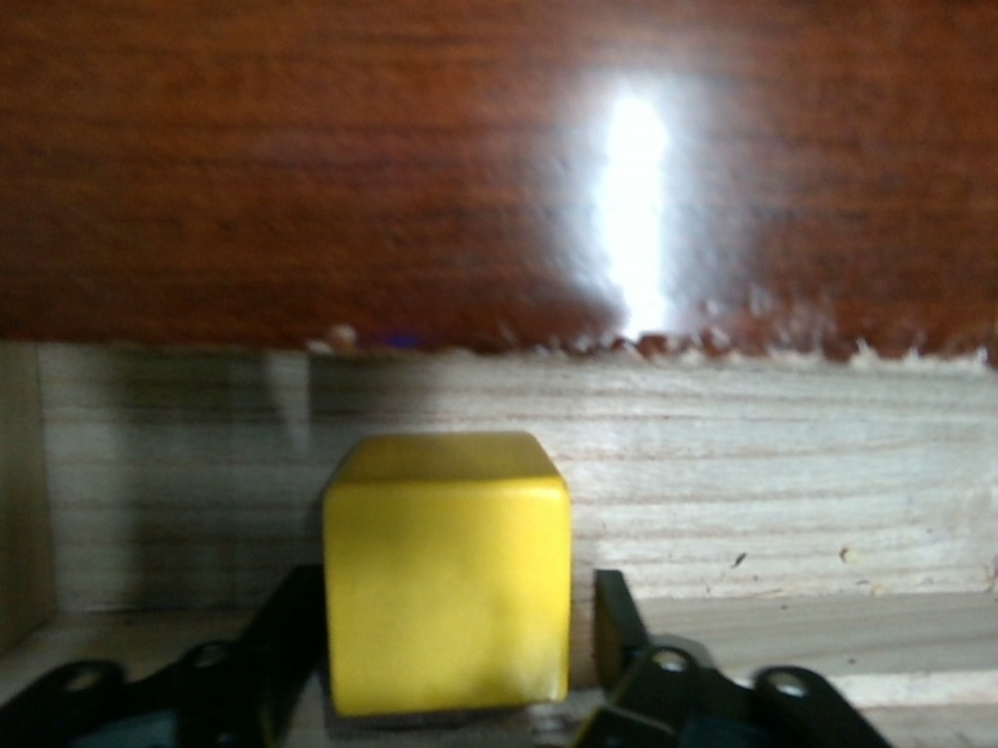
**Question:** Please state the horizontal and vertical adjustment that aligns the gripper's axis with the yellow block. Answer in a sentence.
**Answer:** The horizontal and vertical correction to target the yellow block is 0.1cm to the left and 3.3cm up.

